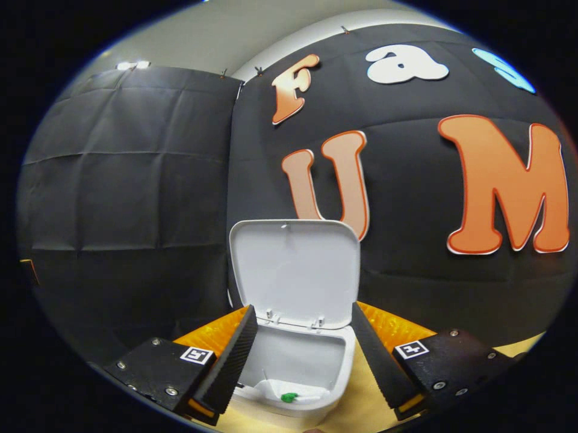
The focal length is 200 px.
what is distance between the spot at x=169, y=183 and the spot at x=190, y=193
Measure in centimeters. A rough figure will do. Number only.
10
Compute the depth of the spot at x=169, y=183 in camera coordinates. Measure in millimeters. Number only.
660
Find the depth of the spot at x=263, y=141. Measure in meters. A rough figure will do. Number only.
0.66
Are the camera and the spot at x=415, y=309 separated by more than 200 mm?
yes
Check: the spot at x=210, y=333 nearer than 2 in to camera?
no
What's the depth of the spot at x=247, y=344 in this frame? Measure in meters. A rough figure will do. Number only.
0.10
